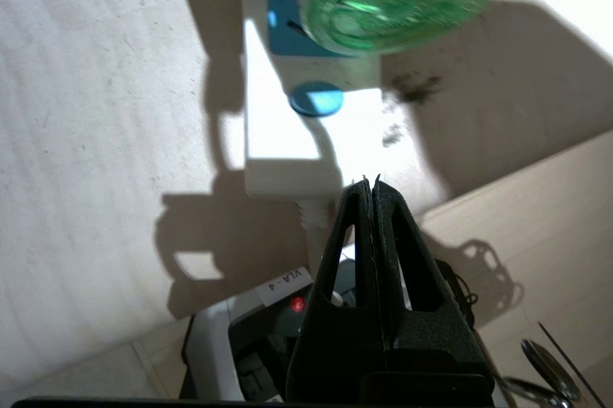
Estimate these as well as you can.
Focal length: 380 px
will need to grip the round blue button at pixel (315,97), how wide is it
0.014 m
Actual length of the round blue button at pixel (315,97), please.
0.020 m
